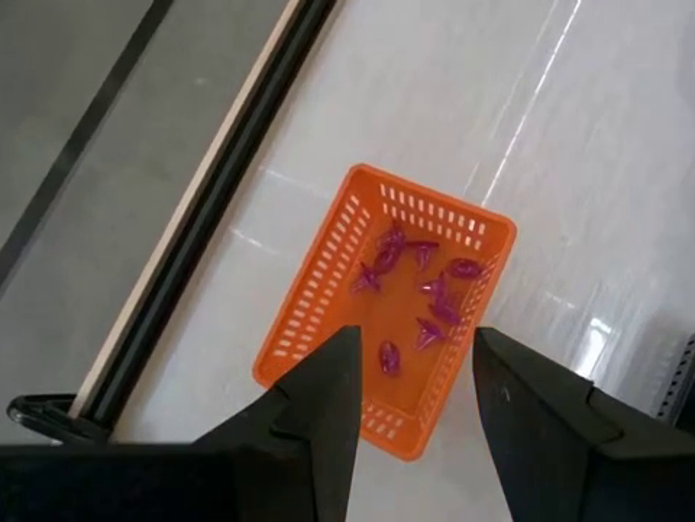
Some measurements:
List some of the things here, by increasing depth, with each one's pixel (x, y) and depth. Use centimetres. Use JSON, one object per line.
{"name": "orange plastic basket", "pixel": [406, 390], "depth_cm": 32.2}
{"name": "purple wrapped candy", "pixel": [429, 332], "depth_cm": 32.5}
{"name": "purple wrapped candy", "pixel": [440, 309], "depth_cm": 32.7}
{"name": "purple wrapped candy", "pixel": [388, 355], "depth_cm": 32.9}
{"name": "purple wrapped candy", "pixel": [459, 267], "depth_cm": 33.2}
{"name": "purple wrapped candy", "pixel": [436, 287], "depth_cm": 33.2}
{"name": "purple wrapped candy", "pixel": [423, 250], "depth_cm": 34.0}
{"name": "purple wrapped candy", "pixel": [367, 279], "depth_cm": 34.3}
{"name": "purple wrapped candy", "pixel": [388, 257], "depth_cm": 34.3}
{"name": "purple wrapped candy", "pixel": [394, 235], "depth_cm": 34.6}

